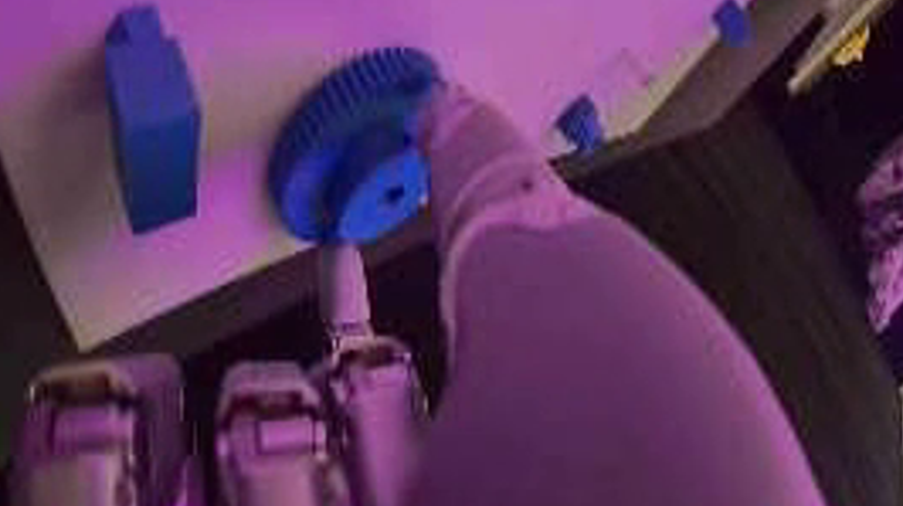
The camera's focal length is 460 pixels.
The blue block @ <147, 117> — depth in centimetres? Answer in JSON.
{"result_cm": 5.5}

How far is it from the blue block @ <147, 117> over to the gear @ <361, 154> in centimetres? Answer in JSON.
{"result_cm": 6.8}

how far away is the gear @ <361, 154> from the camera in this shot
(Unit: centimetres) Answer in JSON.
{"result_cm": 11.9}

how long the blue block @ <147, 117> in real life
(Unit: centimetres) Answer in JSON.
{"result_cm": 3.3}

